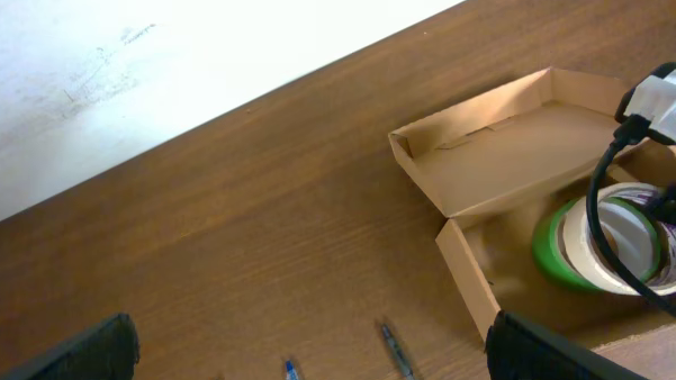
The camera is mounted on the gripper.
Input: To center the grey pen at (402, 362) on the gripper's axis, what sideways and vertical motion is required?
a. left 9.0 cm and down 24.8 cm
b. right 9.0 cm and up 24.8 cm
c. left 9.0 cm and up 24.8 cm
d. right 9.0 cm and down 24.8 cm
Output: d
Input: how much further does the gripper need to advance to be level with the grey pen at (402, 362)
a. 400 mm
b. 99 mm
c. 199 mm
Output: c
